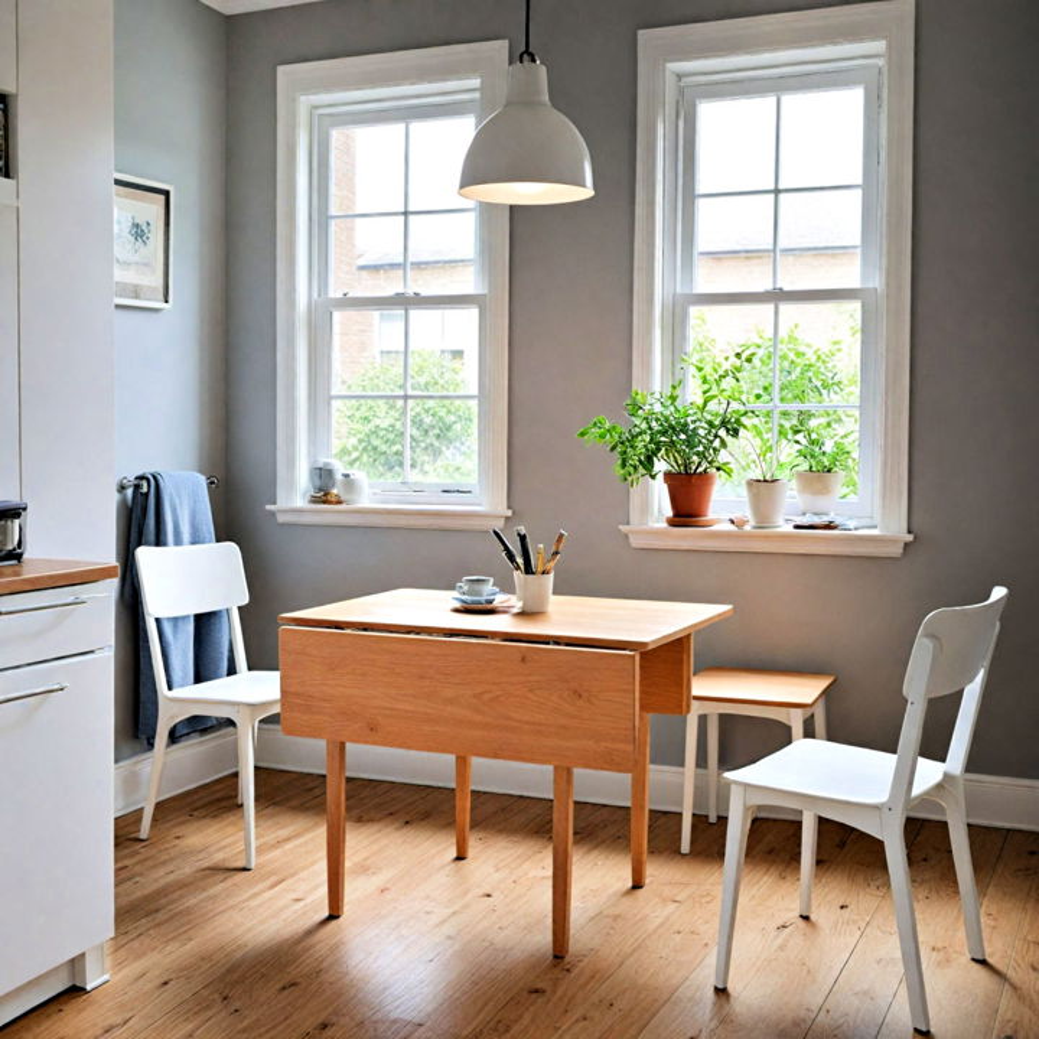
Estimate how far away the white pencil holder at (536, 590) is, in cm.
317.4
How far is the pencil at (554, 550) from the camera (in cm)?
320.5
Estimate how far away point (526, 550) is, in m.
3.172
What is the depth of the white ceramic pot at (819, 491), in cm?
392.2
